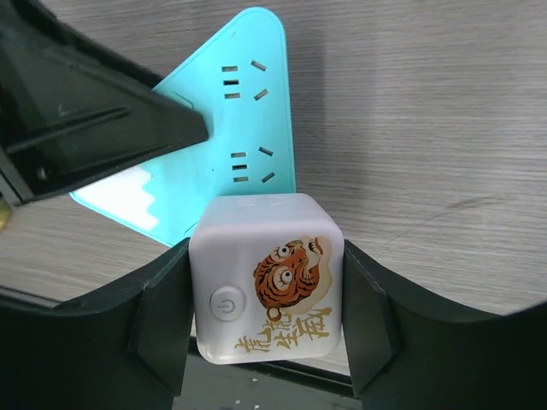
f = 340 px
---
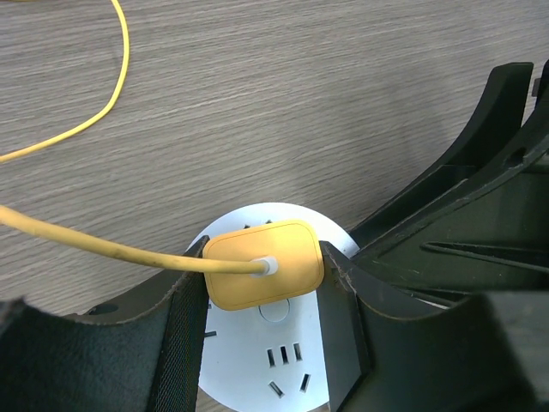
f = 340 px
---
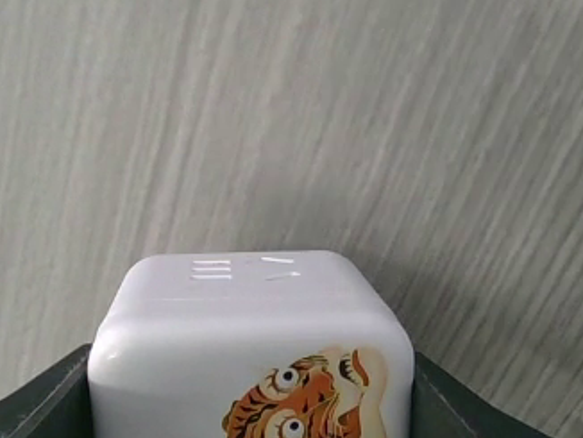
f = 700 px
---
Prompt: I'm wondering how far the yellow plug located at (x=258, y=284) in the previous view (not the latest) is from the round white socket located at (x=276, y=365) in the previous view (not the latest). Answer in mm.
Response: about 58 mm

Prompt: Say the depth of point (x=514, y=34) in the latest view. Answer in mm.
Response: about 151 mm

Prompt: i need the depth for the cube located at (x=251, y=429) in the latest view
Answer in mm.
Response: about 112 mm

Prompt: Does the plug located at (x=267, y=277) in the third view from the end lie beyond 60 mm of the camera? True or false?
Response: true

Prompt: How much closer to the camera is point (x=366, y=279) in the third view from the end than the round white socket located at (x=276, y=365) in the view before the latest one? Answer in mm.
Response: 55 mm

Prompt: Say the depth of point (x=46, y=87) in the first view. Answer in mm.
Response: about 132 mm

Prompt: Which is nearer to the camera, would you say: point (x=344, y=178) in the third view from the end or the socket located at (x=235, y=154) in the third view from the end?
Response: the socket located at (x=235, y=154) in the third view from the end

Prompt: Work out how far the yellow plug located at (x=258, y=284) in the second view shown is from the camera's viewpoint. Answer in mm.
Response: about 118 mm

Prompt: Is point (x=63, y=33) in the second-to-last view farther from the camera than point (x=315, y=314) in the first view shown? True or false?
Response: true

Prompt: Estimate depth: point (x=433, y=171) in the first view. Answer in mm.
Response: about 216 mm

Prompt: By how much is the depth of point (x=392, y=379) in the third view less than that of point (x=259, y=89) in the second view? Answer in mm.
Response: 111 mm

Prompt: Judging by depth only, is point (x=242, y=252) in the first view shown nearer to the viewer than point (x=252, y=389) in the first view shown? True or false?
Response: true

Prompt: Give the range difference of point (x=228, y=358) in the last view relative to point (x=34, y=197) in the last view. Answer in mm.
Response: about -158 mm

